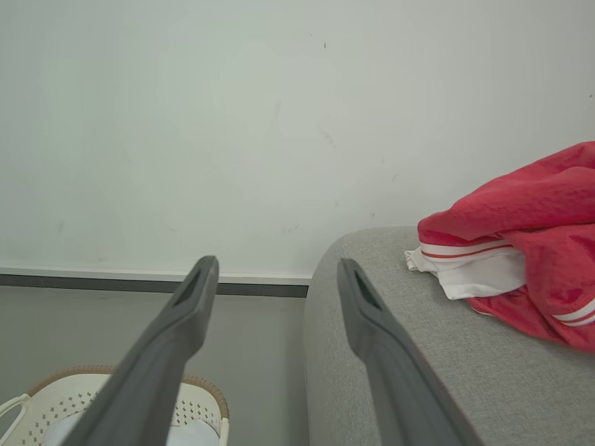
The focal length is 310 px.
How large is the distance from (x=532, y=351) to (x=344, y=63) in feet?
1.783

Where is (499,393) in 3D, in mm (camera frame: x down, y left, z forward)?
(127, -152, 219)

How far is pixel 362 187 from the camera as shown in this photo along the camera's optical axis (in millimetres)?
699

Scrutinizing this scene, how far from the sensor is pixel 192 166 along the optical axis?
2.185 ft

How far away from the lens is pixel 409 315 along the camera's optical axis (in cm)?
30.2

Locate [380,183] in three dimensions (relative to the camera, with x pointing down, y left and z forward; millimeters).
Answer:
(-89, -183, 697)

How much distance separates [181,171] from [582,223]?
657 millimetres

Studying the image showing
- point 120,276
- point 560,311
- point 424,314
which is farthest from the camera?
point 120,276

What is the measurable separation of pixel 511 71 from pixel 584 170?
486 mm

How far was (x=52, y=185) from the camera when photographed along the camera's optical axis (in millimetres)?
668

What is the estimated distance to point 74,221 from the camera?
27.97 inches

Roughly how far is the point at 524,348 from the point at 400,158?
49.1 cm

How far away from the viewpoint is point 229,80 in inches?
23.43

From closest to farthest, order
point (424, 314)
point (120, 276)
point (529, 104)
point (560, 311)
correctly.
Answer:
point (560, 311) → point (424, 314) → point (529, 104) → point (120, 276)

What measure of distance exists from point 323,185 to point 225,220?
0.247 metres

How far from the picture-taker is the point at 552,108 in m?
0.636

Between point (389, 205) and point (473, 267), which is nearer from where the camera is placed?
point (473, 267)

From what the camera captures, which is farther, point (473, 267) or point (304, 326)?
point (304, 326)

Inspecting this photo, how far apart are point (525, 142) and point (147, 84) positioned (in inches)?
31.01

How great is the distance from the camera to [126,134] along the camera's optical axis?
630 millimetres

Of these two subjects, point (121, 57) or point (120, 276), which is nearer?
point (121, 57)

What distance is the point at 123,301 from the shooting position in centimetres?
77.2

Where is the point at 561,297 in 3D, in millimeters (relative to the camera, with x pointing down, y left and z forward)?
(57, -202, 231)
